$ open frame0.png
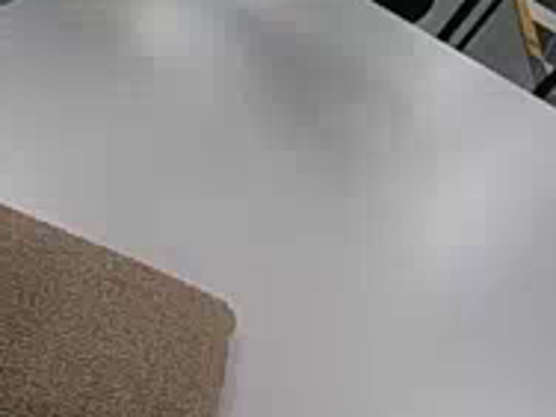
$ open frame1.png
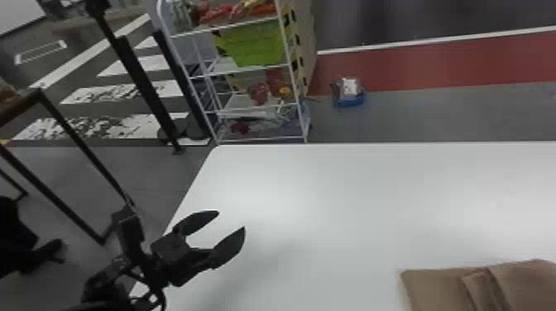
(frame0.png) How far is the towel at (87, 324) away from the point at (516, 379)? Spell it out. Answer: twenty-six centimetres
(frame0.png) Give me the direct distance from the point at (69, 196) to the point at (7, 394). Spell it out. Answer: twelve centimetres
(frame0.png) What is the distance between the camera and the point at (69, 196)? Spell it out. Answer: thirty-one centimetres
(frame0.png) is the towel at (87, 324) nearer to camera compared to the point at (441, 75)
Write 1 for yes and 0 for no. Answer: 1
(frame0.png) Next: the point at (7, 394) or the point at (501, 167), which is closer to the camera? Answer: the point at (7, 394)
